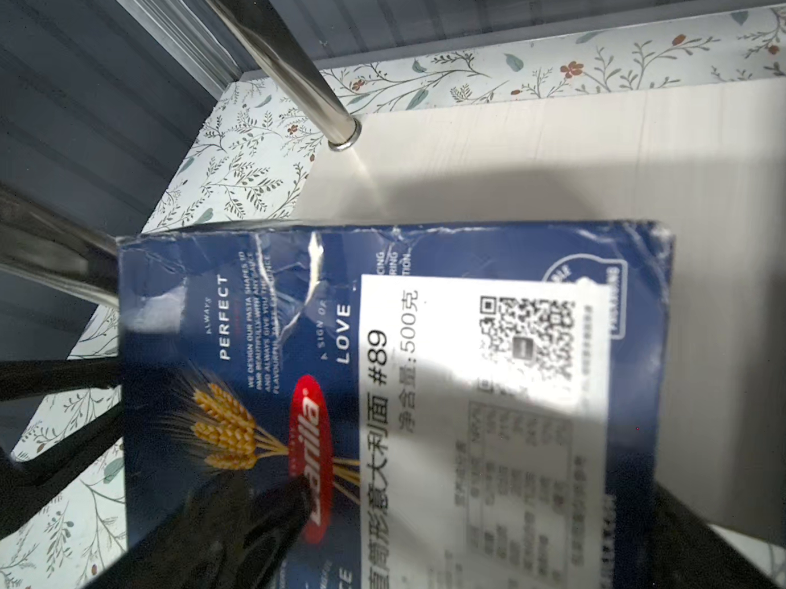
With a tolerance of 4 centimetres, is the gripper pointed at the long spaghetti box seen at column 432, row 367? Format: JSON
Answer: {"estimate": true}
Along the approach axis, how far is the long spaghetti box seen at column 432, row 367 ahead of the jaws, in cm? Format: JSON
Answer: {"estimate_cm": 1.3}
